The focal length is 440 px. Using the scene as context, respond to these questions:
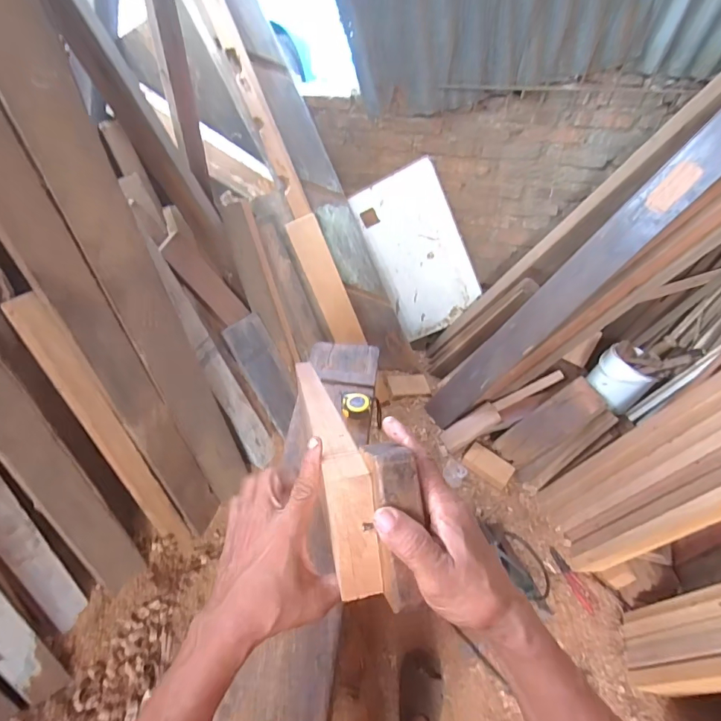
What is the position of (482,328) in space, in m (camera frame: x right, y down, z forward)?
(0.477, -0.124, 1.715)

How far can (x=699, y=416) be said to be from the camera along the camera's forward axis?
1081mm

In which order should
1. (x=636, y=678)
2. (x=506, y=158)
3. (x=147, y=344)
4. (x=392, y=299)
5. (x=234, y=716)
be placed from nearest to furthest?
(x=234, y=716) < (x=147, y=344) < (x=636, y=678) < (x=506, y=158) < (x=392, y=299)

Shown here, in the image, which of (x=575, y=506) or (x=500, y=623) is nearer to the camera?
(x=500, y=623)

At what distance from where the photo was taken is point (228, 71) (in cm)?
131.8

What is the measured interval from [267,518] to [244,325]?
3.532 feet

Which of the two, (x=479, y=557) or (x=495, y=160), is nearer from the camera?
(x=479, y=557)

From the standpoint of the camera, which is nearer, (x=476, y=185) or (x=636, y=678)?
(x=636, y=678)

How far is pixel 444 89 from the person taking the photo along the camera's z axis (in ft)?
4.304

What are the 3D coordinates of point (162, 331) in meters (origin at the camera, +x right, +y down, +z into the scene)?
(-0.491, -0.073, 1.088)

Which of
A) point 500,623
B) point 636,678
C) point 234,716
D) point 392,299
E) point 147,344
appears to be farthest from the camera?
point 392,299

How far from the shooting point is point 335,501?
0.354 m

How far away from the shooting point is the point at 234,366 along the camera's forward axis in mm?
1393

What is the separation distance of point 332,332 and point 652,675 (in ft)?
4.420

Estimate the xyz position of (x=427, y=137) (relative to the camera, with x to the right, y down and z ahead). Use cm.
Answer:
(22.5, -75.1, 147.6)

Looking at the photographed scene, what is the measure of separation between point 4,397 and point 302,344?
829 millimetres

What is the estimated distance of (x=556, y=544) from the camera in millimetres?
1435

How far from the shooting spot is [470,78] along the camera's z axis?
1.271 m

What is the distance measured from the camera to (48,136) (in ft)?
2.670

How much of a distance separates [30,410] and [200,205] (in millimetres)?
726

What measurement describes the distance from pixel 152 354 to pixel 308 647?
74.7 centimetres

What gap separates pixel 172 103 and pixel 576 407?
5.039 ft

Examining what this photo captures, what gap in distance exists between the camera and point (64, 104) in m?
0.808
